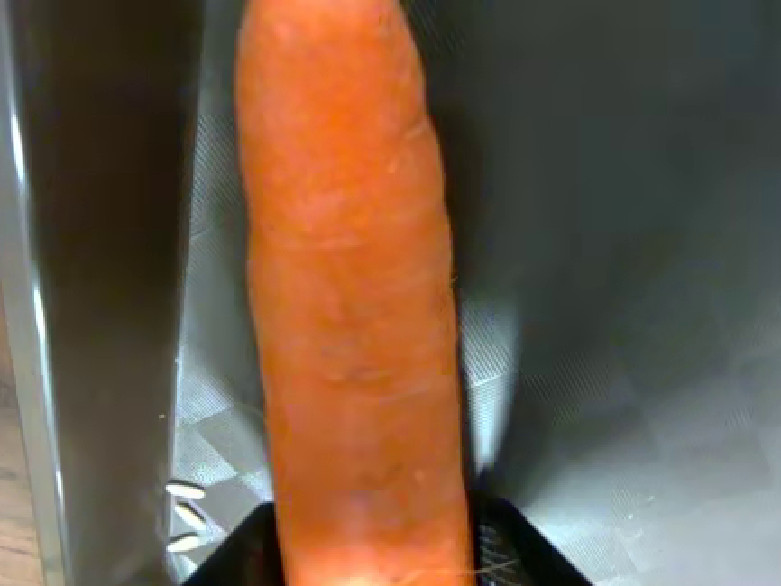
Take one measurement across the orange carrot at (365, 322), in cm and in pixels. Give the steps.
True span ~ 2.3 cm
Opposite edges: (257, 331), (453, 316)
Apparent span = sqrt((453 - 257)**2 + (331 - 316)**2) = 197 px
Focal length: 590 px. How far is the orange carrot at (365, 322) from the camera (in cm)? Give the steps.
Distance = focal length * true span / apparent span = 590 * 2.3 / 197 = 6.9 cm
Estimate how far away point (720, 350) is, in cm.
7.7
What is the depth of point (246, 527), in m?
0.081
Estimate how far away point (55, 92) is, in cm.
6.0
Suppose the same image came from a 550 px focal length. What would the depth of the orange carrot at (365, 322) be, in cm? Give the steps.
Distance = focal length * true span / apparent span = 550 * 2.3 / 197 = 6.4 cm
